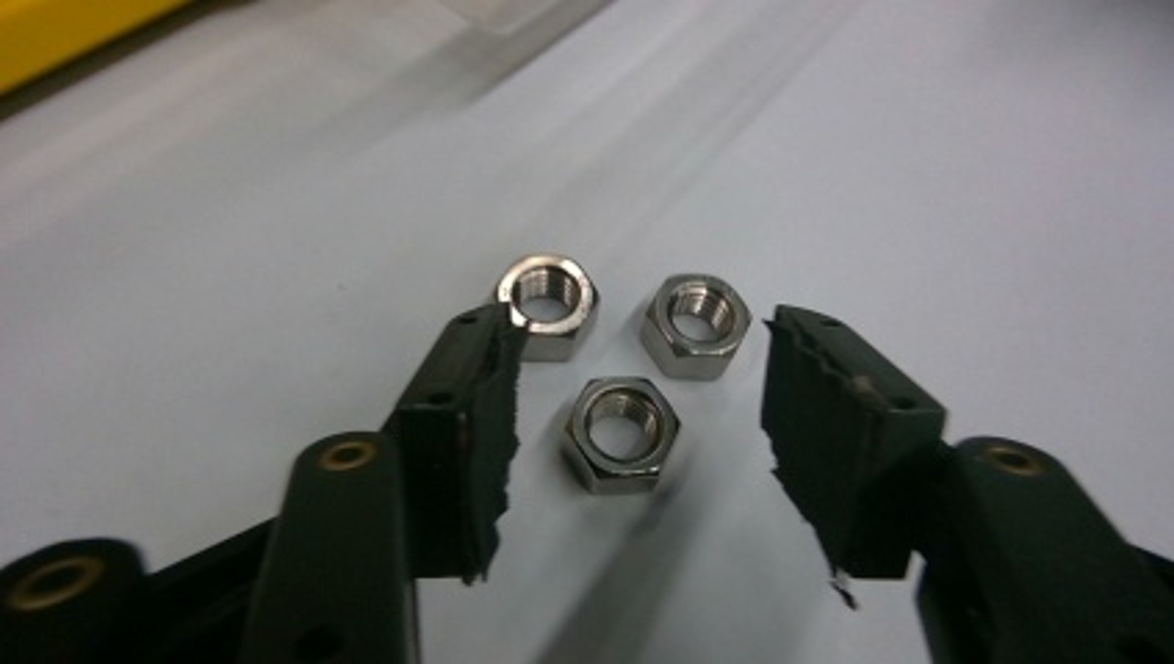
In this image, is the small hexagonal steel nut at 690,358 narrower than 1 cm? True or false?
False
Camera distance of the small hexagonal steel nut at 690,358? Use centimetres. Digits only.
13
